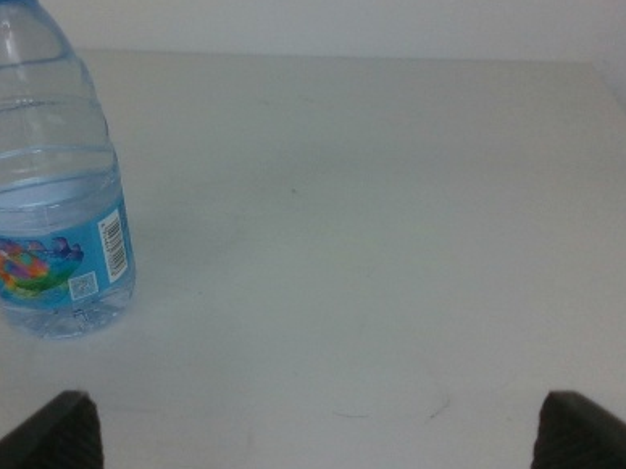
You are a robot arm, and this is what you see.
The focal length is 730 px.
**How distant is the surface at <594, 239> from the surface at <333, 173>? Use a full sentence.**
In the real scene, the surface at <333, 173> and the surface at <594, 239> are separated by 15.8 centimetres, point to point.

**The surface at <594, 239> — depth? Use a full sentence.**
Measured from the camera, the surface at <594, 239> is 41.3 centimetres away.

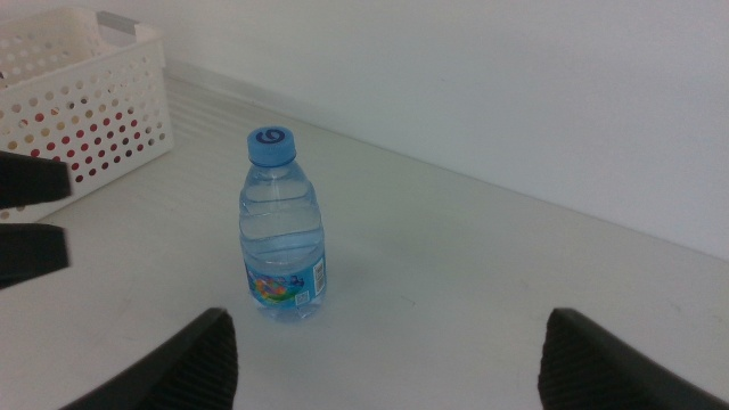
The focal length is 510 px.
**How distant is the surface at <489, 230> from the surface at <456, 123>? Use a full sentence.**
In the real scene, the surface at <456, 123> and the surface at <489, 230> are separated by 13.6 centimetres, point to point.

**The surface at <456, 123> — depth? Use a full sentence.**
Measured from the camera, the surface at <456, 123> is 59.3 centimetres away.

